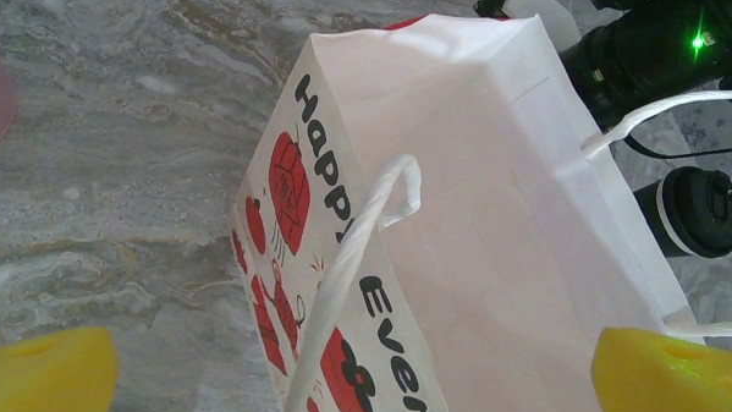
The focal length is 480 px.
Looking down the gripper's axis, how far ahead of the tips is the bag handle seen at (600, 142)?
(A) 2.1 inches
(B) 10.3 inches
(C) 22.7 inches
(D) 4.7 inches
D
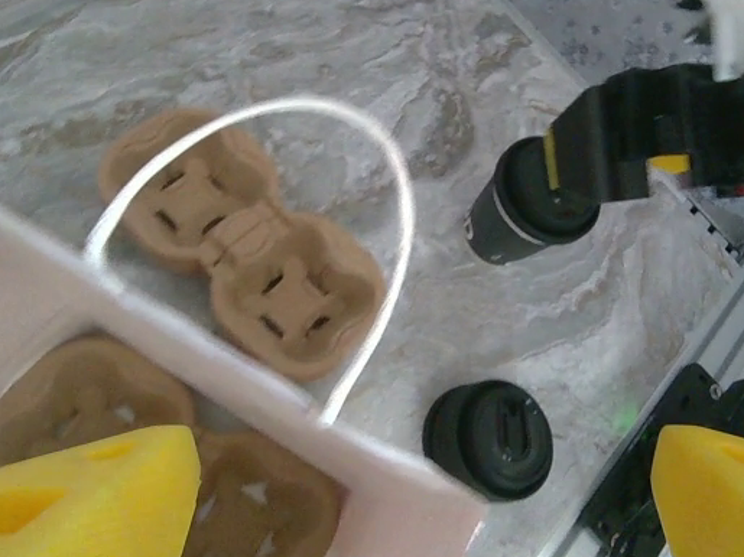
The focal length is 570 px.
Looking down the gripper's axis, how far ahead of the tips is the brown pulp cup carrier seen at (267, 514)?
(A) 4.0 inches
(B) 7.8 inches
B
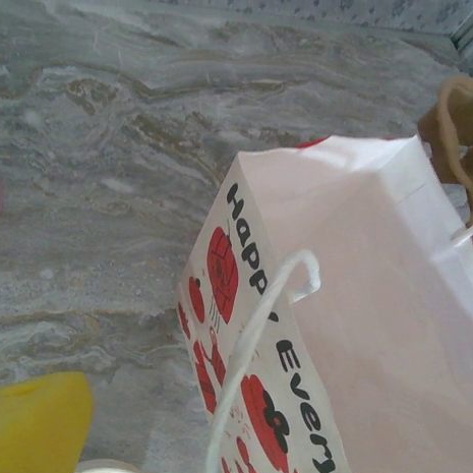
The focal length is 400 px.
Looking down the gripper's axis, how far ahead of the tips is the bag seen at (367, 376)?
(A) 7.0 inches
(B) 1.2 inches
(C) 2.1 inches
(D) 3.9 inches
A
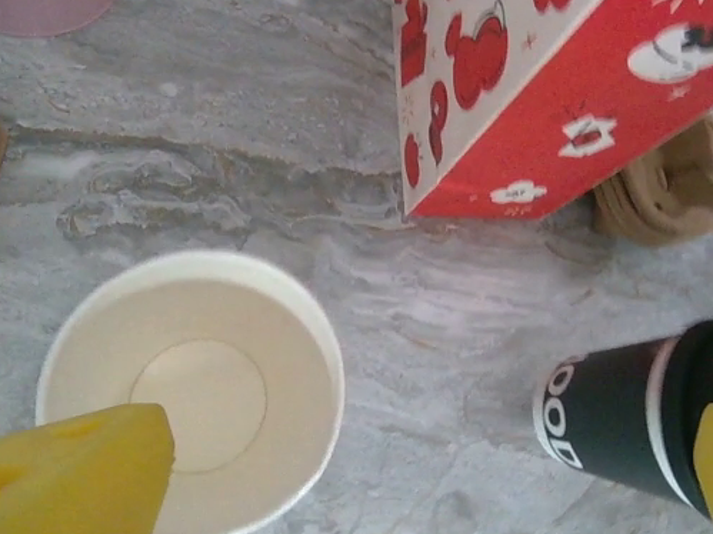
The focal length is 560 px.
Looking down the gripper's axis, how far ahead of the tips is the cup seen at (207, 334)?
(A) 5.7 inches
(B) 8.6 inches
A
